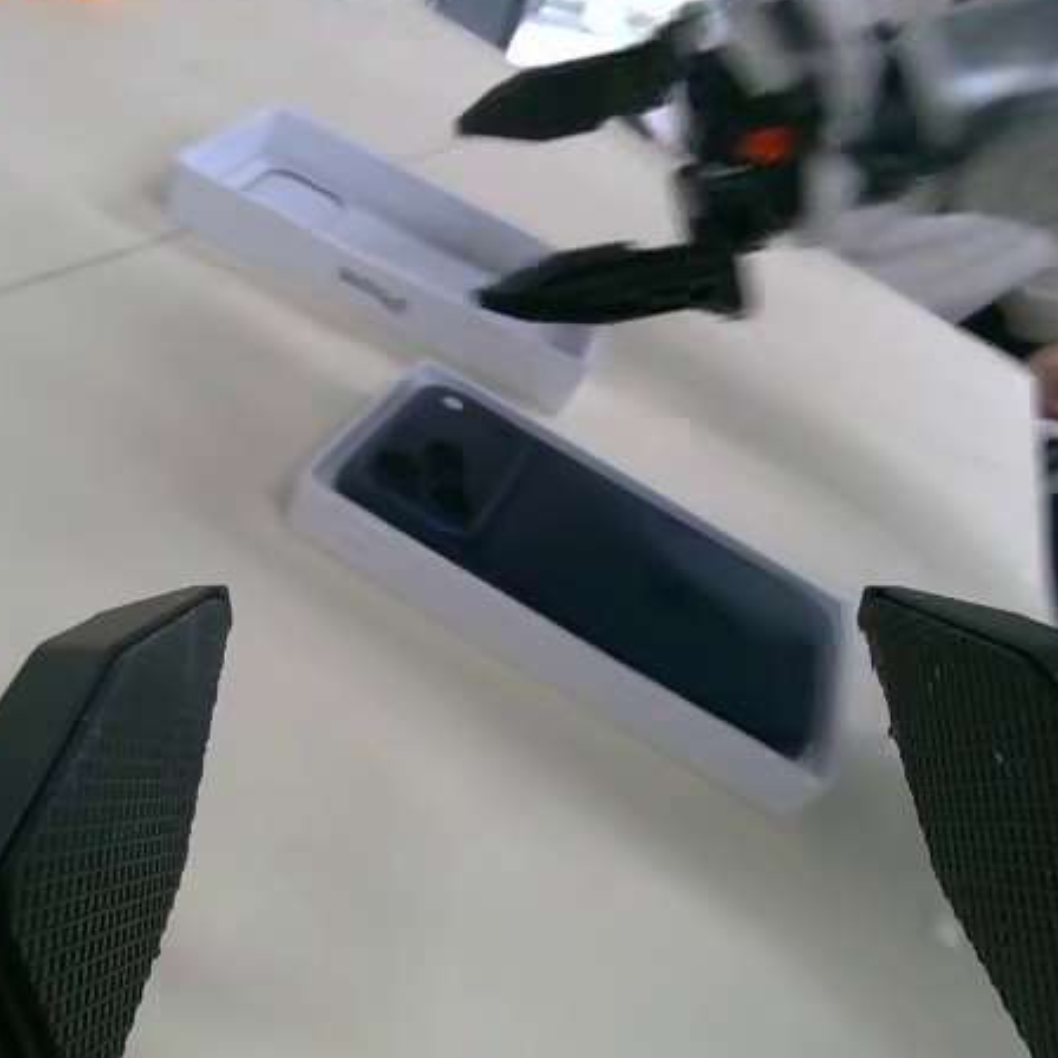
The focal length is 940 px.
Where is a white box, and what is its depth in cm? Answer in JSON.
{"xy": [355, 199], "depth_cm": 41.4}
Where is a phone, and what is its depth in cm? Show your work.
Pixel: (728, 631)
Endpoints: (376, 434), (825, 687)
Apparent span = √((825 − 376)² + (687 − 434)²) = 515 px
Actual span ≈ 15.7 cm
Depth = focal length × actual span / apparent span = 940 × 15.7 / 515 = 28.7 cm
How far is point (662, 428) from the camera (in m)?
0.377
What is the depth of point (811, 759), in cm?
25.7
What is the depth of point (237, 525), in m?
0.249
